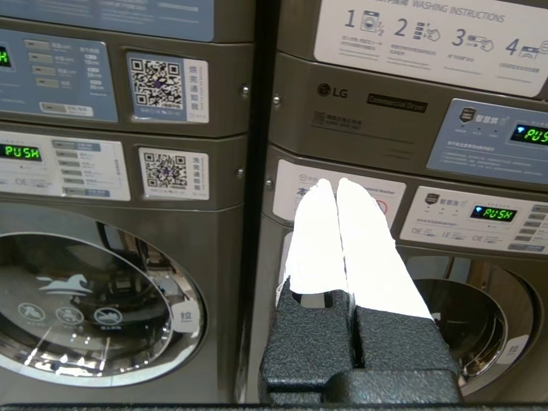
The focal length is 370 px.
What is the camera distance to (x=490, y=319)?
749 millimetres

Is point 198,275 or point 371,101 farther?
point 198,275

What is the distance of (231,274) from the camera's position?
73.9 cm

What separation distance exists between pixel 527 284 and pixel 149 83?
72.4 centimetres

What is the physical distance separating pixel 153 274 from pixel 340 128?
0.45 meters

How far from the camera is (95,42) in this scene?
0.46m

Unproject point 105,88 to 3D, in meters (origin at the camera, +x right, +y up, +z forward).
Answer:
(-0.214, 0.149, 0.496)

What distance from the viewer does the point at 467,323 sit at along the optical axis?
75.6cm

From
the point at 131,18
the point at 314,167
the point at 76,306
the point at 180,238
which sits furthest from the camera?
the point at 76,306

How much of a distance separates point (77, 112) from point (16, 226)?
0.27 m

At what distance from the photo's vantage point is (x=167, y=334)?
2.705 ft

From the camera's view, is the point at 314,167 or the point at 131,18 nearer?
the point at 131,18

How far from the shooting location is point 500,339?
776 mm

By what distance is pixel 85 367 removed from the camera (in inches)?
35.05

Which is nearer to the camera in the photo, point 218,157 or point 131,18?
point 131,18

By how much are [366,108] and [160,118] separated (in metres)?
0.28

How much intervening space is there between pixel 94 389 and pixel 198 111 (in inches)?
30.98

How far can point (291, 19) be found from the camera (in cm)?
44.2

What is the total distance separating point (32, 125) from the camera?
1.741 feet

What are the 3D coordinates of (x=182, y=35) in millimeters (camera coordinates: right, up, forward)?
(-108, 203, 459)

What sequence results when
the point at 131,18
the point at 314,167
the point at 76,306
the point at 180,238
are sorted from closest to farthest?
the point at 131,18 → the point at 314,167 → the point at 180,238 → the point at 76,306

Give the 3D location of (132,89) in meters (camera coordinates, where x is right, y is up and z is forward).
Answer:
(-0.181, 0.149, 0.501)

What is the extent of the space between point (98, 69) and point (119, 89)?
3.1 centimetres
